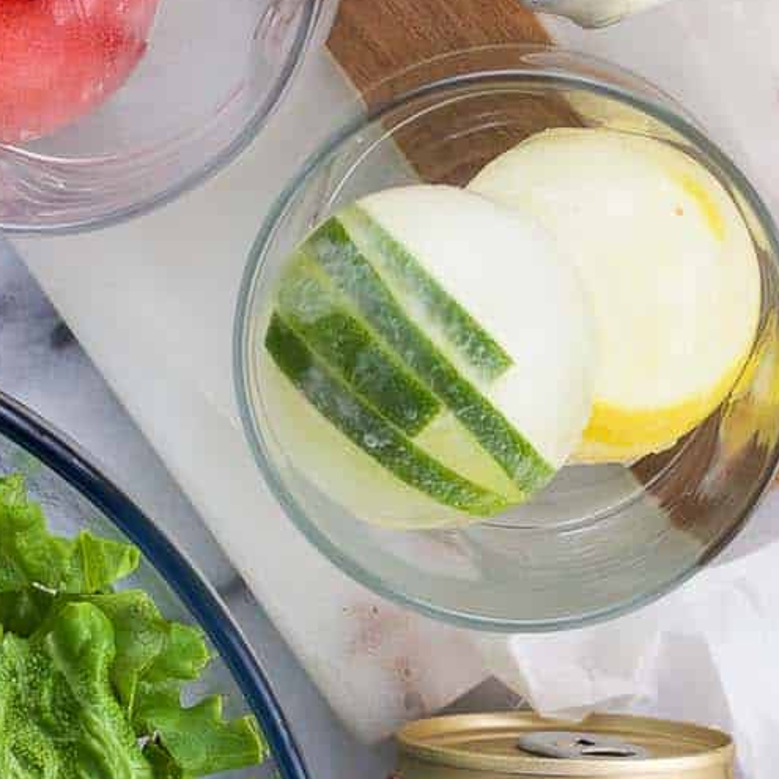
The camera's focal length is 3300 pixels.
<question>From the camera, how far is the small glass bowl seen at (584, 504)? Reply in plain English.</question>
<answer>The small glass bowl seen at (584, 504) is at a depth of 51.8 centimeters.</answer>
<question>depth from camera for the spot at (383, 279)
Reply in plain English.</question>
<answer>From the lens, the spot at (383, 279) is about 46.5 centimeters away.</answer>
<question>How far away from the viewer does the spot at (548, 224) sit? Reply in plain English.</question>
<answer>The spot at (548, 224) has a depth from the camera of 48.2 centimeters.</answer>
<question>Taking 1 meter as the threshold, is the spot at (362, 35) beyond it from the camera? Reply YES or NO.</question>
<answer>NO</answer>
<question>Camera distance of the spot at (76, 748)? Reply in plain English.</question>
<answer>From the lens, the spot at (76, 748) is about 46.3 centimeters away.</answer>
